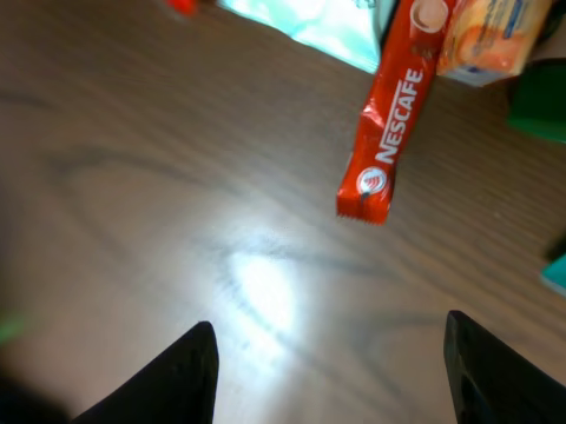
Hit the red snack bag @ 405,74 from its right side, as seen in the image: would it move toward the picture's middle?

yes

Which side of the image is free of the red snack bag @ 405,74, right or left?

left

